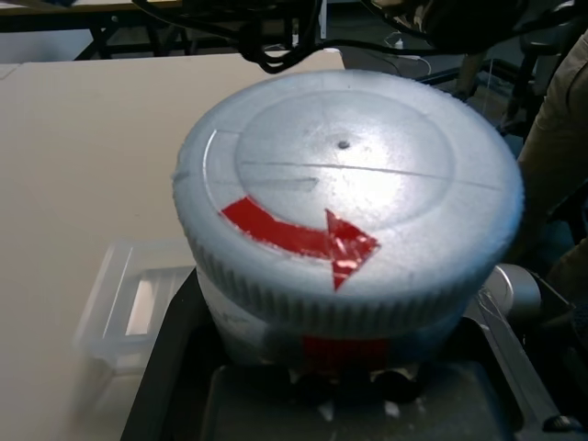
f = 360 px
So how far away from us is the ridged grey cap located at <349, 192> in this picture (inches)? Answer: 2.5 in
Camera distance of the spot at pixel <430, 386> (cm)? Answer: 6.5 cm
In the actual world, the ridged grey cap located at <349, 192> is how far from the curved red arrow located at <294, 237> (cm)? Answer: 1.3 cm
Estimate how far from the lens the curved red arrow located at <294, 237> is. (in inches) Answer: 2.3 in
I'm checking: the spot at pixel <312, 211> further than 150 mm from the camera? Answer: no
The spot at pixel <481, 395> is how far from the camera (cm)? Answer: 6.3 cm
